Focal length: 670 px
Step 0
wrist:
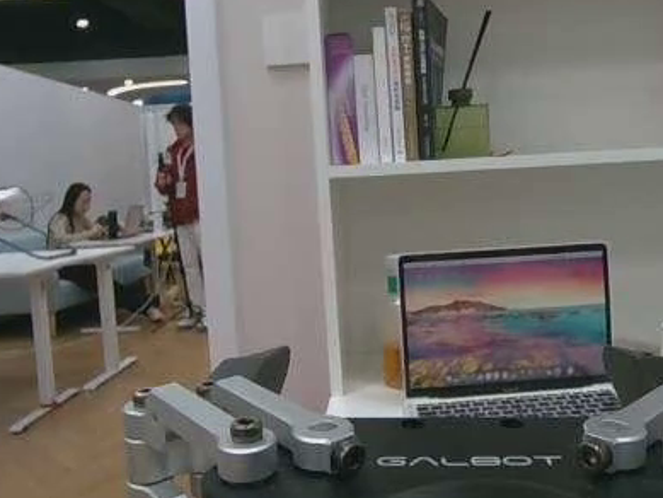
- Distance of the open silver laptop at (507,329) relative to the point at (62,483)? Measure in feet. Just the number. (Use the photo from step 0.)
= 7.5
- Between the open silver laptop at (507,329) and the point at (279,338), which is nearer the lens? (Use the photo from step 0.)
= open silver laptop at (507,329)
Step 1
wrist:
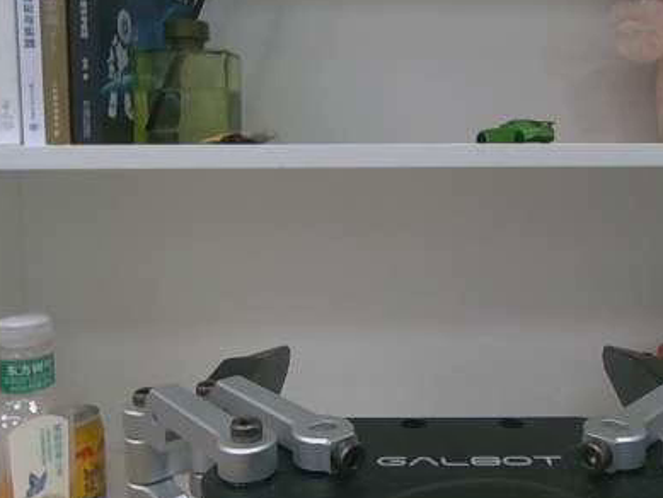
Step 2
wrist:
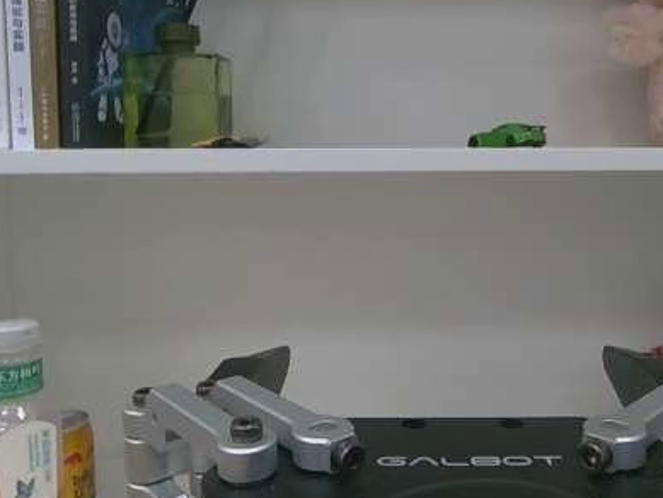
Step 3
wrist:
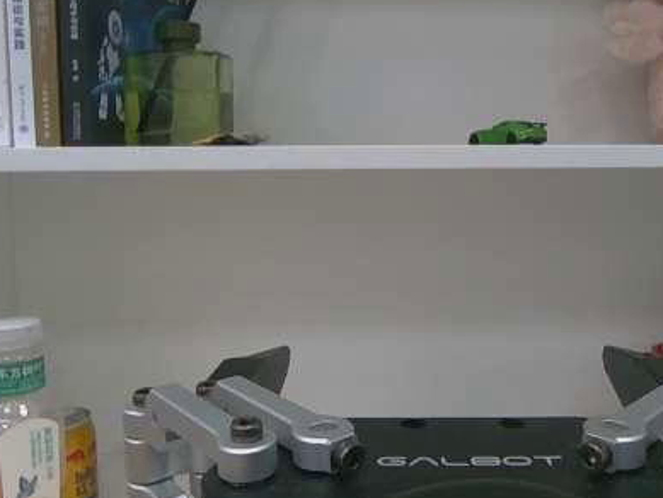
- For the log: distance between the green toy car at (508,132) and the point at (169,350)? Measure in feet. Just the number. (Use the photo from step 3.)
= 1.5
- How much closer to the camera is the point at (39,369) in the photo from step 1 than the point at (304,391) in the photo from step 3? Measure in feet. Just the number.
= 0.7
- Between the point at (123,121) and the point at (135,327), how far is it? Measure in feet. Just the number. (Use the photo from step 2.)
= 0.9
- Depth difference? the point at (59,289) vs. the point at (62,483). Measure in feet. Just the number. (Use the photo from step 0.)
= 7.9
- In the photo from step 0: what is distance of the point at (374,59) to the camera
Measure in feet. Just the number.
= 3.4
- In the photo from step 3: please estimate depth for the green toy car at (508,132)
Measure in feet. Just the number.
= 2.0
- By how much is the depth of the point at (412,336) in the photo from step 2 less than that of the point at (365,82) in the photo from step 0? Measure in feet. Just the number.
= 0.8
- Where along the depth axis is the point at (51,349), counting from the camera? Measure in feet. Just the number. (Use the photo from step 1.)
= 2.0
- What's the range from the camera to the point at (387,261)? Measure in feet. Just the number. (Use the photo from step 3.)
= 2.5
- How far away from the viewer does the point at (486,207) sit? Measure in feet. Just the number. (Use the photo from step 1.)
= 2.5
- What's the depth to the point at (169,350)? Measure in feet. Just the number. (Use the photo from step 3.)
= 2.6
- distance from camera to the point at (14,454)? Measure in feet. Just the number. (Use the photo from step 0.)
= 9.9
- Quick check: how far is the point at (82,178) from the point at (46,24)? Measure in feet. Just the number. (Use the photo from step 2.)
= 0.8
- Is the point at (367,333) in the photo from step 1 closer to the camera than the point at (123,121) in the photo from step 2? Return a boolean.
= false
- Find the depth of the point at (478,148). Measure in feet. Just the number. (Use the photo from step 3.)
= 1.7
